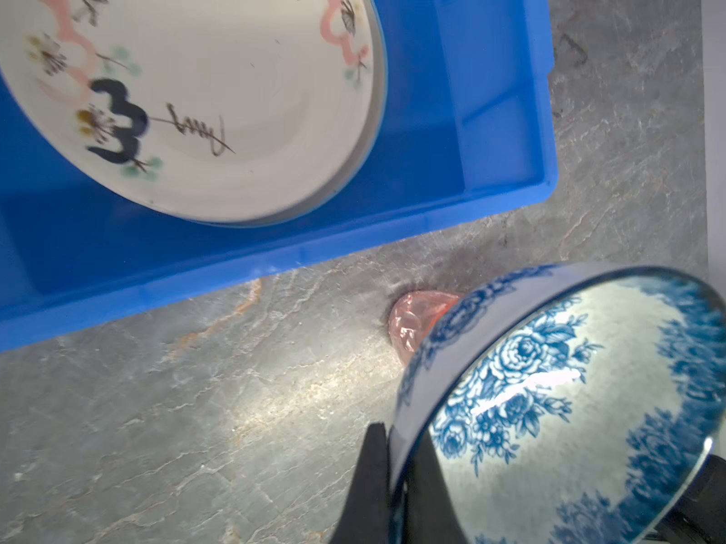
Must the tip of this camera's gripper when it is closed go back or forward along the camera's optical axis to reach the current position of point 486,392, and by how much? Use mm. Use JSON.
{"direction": "forward", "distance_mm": 36}

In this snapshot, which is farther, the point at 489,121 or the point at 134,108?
the point at 489,121

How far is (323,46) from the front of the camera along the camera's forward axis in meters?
0.211

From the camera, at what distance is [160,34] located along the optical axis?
0.194m

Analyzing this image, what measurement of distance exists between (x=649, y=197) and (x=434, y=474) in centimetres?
47.7

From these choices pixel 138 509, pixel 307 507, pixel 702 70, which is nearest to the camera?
pixel 138 509

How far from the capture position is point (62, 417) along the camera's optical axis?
23.9 cm

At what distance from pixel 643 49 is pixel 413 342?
0.428 metres

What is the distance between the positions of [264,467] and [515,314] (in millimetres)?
284

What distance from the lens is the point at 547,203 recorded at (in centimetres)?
32.1

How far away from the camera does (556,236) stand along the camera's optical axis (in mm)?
329

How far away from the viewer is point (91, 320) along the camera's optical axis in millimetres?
151

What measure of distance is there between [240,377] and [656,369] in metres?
0.267

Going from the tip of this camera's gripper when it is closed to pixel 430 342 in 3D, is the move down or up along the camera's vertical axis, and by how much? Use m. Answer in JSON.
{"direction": "up", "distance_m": 0.031}

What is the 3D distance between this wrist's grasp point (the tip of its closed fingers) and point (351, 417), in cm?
21.3

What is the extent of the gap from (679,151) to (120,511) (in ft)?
2.266

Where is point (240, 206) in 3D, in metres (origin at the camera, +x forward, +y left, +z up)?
(0.205, 0.077, 0.040)

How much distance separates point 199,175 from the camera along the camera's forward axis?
0.668 ft

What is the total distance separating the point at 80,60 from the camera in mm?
186

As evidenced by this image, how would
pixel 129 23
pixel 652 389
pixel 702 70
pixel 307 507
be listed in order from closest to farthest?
pixel 652 389, pixel 129 23, pixel 307 507, pixel 702 70

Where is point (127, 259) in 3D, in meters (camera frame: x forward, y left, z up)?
(0.231, 0.163, 0.008)

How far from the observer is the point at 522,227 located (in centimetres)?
31.7

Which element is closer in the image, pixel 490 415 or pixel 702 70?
pixel 490 415

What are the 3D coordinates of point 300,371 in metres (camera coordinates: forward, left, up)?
(0.276, 0.052, -0.081)

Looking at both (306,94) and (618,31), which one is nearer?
(306,94)

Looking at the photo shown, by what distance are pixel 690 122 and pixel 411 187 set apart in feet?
1.369

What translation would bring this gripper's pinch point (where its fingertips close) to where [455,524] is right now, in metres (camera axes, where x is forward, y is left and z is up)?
(-0.037, -0.010, 0.004)
